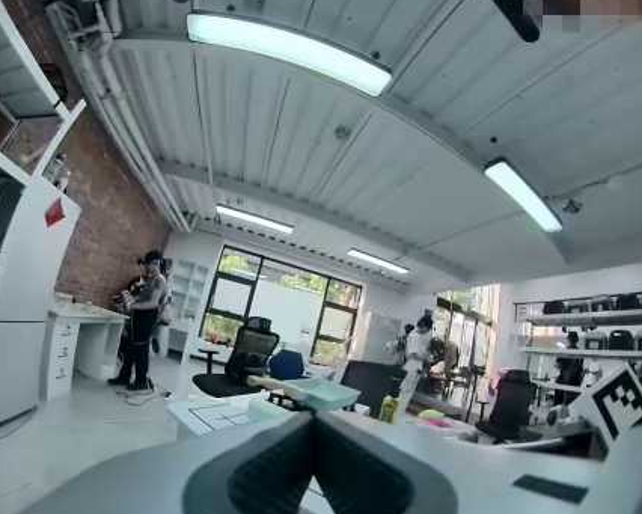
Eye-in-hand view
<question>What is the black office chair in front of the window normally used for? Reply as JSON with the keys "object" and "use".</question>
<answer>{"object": "office chair", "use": "sitting on, usually at a desk"}</answer>
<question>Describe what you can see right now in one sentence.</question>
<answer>I see a bright workshop or office with a white ribbed ceiling and long lights, desks, black chairs, shelves, large windows and several people standing around, with my dark gripper fingers at the bottom of the view.</answer>
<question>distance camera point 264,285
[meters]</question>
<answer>4.53 m</answer>
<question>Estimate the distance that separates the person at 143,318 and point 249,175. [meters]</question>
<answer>2.20 m</answer>
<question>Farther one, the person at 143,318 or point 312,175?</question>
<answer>point 312,175</answer>
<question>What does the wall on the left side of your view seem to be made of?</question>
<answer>It seems to be made of reddish-brown brick.</answer>
